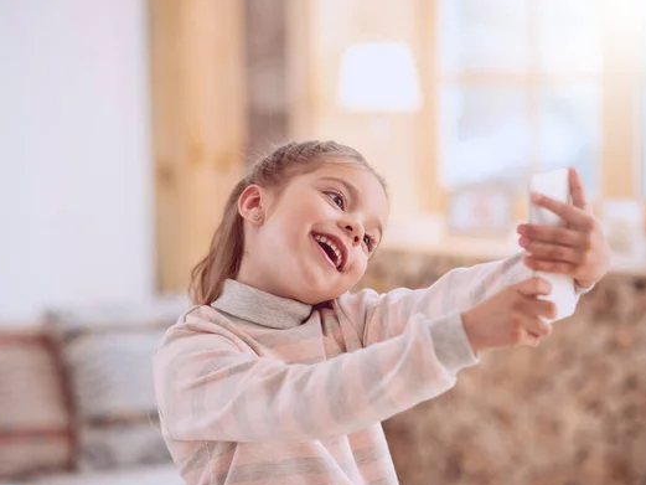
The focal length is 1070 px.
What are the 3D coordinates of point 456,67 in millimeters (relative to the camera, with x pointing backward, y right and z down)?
(-3638, 454, -592)

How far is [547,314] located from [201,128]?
3.28m

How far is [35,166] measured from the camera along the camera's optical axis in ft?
12.3

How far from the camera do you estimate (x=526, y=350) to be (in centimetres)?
277

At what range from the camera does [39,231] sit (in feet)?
12.3

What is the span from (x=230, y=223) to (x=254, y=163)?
73 mm

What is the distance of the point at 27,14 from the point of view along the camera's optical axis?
12.2 ft

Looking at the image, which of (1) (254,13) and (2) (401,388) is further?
(1) (254,13)

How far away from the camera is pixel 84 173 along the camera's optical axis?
3.86 metres

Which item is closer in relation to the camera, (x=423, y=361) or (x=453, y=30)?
(x=423, y=361)

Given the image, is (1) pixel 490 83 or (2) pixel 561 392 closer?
(2) pixel 561 392

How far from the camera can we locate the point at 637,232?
2.84 m

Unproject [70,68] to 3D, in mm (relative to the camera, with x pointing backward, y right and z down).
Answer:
(-3823, -898, -616)

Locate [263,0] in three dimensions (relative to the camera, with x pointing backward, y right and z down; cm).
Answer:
(-380, -21, -85)

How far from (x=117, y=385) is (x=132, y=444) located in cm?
17

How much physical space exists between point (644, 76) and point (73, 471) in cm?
200

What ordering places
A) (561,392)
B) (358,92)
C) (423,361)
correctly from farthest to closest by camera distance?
(358,92) → (561,392) → (423,361)

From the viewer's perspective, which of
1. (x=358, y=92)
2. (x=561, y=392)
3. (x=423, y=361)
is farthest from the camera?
(x=358, y=92)

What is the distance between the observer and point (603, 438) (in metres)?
2.56

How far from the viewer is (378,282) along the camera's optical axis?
3.20m

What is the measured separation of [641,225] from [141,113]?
6.26 ft

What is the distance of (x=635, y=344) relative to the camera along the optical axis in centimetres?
249

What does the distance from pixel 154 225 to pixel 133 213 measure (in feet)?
0.34
